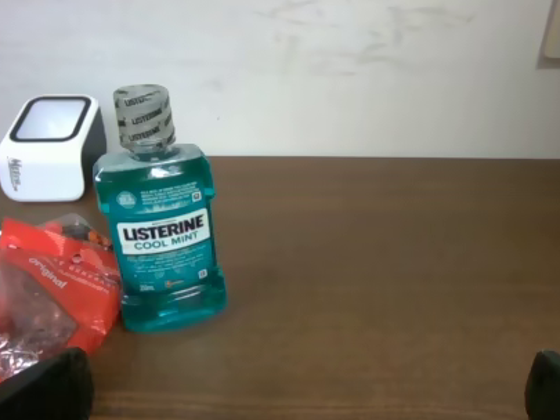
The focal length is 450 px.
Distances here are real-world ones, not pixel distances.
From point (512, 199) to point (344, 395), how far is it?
13.78 inches

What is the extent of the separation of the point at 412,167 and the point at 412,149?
4.2cm

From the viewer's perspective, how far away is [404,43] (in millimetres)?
551

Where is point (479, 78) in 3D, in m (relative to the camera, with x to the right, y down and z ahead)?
(0.261, -0.173, 0.569)

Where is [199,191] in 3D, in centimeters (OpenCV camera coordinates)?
(-5.1, -1.2, 29.5)

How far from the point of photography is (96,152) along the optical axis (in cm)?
55.0

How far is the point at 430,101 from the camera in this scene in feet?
1.926

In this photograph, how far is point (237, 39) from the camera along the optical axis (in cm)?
55.6

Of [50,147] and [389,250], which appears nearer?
[389,250]

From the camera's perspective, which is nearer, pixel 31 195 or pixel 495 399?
pixel 495 399

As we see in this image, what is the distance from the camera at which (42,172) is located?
1.628 feet

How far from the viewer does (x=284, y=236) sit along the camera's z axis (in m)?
0.449

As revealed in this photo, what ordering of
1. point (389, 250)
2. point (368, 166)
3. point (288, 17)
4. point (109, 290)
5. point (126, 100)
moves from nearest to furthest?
point (126, 100), point (109, 290), point (389, 250), point (288, 17), point (368, 166)

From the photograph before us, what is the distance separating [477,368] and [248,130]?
423mm

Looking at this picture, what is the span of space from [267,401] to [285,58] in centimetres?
42.1

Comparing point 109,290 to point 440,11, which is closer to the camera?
point 109,290

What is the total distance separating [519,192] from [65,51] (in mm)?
584

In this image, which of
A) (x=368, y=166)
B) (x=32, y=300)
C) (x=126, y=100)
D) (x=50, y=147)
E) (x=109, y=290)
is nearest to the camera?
(x=126, y=100)

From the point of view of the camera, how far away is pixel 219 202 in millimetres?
512

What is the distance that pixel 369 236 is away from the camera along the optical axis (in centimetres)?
44.6

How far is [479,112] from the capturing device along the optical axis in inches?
23.33

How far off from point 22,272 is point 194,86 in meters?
0.350

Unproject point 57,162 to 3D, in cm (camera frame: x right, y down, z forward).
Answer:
(-23.7, -5.1, 49.2)
